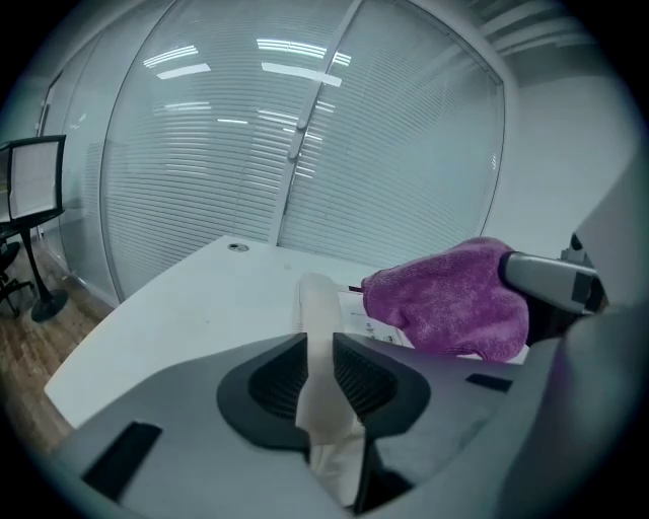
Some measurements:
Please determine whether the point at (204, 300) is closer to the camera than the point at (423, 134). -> Yes
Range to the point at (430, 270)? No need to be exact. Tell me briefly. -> I'd estimate 11 centimetres.
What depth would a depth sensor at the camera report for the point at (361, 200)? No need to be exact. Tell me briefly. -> Estimated at 56 centimetres.
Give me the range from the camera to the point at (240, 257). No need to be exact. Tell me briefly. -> Depth: 40 centimetres.
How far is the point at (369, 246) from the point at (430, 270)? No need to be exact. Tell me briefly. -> Approximately 54 centimetres.
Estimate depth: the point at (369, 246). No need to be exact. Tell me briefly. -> Roughly 64 centimetres from the viewpoint.
